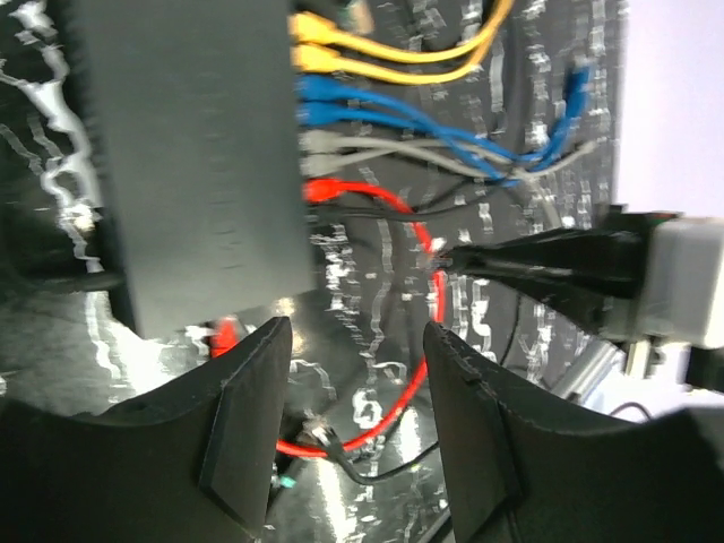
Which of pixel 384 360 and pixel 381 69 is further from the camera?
pixel 384 360

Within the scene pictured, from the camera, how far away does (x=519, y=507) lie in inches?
2.52

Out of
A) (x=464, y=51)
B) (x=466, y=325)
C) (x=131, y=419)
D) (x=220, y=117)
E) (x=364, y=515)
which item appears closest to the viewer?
(x=131, y=419)

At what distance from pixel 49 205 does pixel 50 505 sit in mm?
185

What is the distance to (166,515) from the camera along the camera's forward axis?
0.06m

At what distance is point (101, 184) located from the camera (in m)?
0.18

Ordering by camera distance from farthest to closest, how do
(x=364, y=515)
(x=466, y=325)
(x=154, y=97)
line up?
(x=466, y=325) > (x=364, y=515) > (x=154, y=97)

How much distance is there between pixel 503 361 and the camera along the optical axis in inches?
20.17

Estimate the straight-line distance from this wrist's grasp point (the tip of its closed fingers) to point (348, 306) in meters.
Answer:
0.17

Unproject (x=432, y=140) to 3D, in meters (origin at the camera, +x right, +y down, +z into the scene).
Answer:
(0.055, -0.107, 0.350)

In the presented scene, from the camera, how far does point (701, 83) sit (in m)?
0.62

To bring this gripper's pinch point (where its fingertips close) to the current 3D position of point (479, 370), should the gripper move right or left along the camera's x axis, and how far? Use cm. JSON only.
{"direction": "right", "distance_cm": 2.8}

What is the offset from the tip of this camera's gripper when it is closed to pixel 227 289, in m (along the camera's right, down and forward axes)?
(-0.067, -0.012, 0.074)

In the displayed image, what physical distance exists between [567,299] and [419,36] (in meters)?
0.22

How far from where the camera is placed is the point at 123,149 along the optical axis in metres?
0.18

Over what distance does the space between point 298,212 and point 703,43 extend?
679 mm

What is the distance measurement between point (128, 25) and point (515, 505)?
20.9 cm

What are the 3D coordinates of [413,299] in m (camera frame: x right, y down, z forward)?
(0.042, 0.020, 0.371)

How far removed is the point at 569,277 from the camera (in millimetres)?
243

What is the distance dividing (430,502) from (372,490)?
0.11 m

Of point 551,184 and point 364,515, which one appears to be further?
point 551,184

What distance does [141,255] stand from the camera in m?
0.19

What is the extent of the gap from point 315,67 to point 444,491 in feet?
1.39

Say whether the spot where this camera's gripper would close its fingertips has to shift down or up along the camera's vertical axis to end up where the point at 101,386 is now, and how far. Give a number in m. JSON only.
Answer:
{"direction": "down", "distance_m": 0.034}

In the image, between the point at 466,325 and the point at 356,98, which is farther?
the point at 466,325

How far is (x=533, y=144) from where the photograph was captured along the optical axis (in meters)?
0.47

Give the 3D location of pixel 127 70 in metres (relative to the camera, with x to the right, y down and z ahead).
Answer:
(-0.096, -0.083, 0.176)
